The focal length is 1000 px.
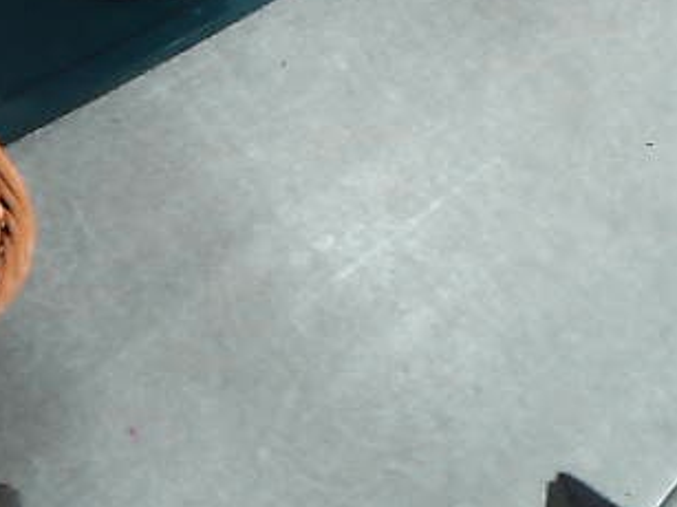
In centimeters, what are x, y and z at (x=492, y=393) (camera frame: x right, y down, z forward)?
(5.9, 5.3, 38.3)

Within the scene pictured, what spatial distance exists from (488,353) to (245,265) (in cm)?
10.2

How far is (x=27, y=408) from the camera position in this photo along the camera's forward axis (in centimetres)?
30.7

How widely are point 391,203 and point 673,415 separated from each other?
145 millimetres

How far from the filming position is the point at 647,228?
0.45 m

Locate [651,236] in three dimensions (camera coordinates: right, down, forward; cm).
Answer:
(13.8, -0.7, 45.1)

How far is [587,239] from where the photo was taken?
43.4cm

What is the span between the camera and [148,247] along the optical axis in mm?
345

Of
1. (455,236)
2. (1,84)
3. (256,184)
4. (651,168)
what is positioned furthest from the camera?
(651,168)

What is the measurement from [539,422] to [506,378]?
0.02m

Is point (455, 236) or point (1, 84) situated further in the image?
point (455, 236)

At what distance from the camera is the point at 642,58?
493mm

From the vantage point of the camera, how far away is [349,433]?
352 millimetres

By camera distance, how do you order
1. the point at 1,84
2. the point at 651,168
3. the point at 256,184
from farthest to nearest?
the point at 651,168
the point at 256,184
the point at 1,84

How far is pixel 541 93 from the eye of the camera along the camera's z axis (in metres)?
0.46

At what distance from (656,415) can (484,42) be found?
0.580 feet

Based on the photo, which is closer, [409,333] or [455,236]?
[409,333]

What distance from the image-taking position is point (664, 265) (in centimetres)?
44.7

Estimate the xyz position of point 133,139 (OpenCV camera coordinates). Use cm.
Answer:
(-7.4, -4.1, 35.9)

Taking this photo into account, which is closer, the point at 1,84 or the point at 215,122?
the point at 1,84

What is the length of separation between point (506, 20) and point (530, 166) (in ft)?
0.24

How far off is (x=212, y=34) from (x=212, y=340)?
0.13 m

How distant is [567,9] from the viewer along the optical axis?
0.48 m
